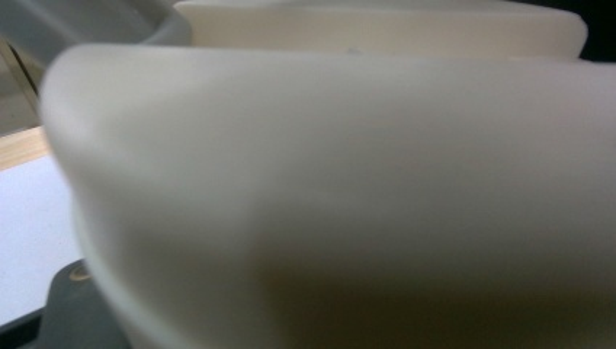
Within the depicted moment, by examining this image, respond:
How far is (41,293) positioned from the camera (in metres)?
0.135

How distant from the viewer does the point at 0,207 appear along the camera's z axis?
6.87 inches

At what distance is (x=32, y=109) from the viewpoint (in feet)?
3.534

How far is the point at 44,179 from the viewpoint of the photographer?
194 millimetres

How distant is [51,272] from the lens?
5.60 inches

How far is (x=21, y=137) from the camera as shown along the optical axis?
275mm

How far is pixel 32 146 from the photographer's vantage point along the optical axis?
0.868 feet
